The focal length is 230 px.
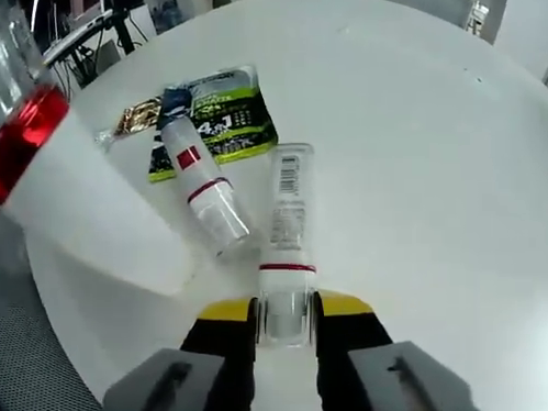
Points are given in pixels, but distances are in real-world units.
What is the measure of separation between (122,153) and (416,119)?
0.992 feet

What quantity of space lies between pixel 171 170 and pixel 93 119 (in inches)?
8.87

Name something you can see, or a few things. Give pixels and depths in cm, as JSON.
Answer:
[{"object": "white table", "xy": [432, 150], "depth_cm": 16.5}, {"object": "green sachet", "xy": [225, 111], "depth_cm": 20.4}]

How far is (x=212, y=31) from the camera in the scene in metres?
0.360

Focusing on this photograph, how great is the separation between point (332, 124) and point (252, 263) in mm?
132

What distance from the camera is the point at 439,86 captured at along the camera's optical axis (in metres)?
0.215

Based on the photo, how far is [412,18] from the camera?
396 millimetres

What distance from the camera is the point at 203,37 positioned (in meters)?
0.343

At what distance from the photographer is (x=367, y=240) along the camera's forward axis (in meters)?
0.136

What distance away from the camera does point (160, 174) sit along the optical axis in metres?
0.177

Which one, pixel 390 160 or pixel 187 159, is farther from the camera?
pixel 390 160

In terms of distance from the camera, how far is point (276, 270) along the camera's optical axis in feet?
0.360

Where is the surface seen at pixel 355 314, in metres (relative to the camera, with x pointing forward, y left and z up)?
(0.081, -0.032, -0.044)

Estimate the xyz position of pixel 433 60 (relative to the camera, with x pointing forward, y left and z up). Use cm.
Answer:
(25.3, -25.6, 23.2)

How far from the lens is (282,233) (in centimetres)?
11.9

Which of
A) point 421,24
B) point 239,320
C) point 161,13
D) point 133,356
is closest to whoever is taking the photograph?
point 239,320

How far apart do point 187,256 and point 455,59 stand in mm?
509
